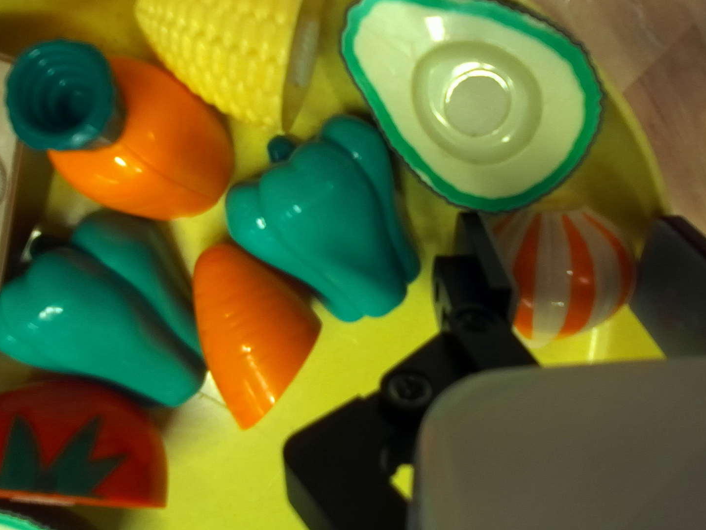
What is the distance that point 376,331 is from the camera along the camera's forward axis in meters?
0.171

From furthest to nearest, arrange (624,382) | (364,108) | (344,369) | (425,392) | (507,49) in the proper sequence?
(344,369) → (364,108) → (507,49) → (425,392) → (624,382)

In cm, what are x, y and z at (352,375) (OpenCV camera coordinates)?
(0.0, 3.7, 17.4)

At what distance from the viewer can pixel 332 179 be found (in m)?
0.126

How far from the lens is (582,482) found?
6.2cm

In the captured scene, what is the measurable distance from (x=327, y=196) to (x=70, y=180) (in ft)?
0.187

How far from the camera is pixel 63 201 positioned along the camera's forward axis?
13.6cm

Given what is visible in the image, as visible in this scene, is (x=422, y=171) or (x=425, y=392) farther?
(x=422, y=171)

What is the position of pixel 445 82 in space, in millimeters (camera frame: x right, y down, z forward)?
(23, -46, 130)

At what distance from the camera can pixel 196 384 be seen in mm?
145

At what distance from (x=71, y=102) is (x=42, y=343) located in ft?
0.192

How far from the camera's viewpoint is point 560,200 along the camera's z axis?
16.2 cm

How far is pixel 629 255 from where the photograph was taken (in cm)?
15.1

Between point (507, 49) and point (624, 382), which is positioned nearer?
point (624, 382)

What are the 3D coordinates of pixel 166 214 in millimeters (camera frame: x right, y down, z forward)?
(-46, -12, 128)

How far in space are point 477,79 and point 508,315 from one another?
0.059 meters

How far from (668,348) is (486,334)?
0.218 ft

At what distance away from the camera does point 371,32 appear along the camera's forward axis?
4.94 inches

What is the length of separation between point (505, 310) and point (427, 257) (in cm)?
5.2

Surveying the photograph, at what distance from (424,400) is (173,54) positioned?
87 millimetres

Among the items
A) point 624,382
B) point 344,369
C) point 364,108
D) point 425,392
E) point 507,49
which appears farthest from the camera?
point 344,369

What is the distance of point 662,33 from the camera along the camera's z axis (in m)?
0.161
